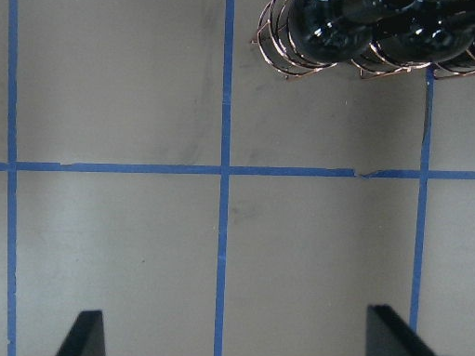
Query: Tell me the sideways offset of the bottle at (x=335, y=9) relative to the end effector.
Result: right 8.5 cm
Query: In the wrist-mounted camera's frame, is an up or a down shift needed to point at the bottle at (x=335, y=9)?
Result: up
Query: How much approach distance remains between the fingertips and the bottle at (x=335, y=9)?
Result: 16.5 cm
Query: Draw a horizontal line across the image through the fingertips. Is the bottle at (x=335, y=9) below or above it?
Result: above
